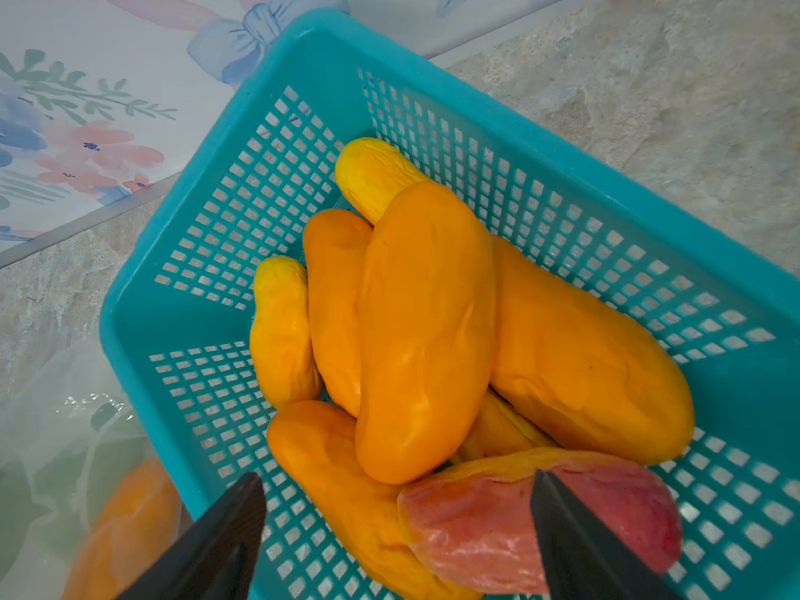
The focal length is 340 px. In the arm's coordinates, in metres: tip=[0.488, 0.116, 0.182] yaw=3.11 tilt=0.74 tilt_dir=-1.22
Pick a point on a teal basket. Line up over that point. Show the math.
Teal basket: pixel (791, 481)
Where the gripper would land: (459, 435)
Gap right in the picture ≈ 0.131 m
Gap up in the picture ≈ -0.010 m
Picture right, in the arm's axes = (cos(yaw), sin(yaw)) = (cos(3.11), sin(3.11)) = (-1.000, 0.032)
Picture up, in the arm's axes = (-sin(yaw), cos(yaw)) = (-0.032, -1.000)
Move = gap right · picture right + gap up · picture up = 0.131 · (-1.000, 0.032) + (-0.010) · (-0.032, -1.000) = (-0.131, 0.014) m
New position = tip + move = (0.488, 0.116) + (-0.131, 0.014) = (0.357, 0.130) m
Distance to move = √((-0.131)² + 0.014²) = 0.132 m
Already lined up (within 0.02 m)? 0.132 ≥ 0.02, so no
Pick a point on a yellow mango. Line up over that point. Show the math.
Yellow mango: pixel (375, 172)
Where the gripper would land: (459, 435)
Gap right in the picture ≈ -0.061 m
Gap up in the picture ≈ 0.161 m
Picture right, in the arm's axes = (cos(yaw), sin(yaw)) = (cos(3.11), sin(3.11)) = (-1.000, 0.032)
Picture up, in the arm's axes = (-sin(yaw), cos(yaw)) = (-0.032, -1.000)
Move = gap right · picture right + gap up · picture up = -0.061 · (-1.000, 0.032) + 0.161 · (-0.032, -1.000) = (0.056, -0.163) m
New position = tip + move = (0.488, 0.116) + (0.056, -0.163) = (0.544, -0.047) m
Distance to move = √(0.056² + (-0.163)²) = 0.172 m
Already lined up (within 0.02 m)? 0.172 ≥ 0.02, so no
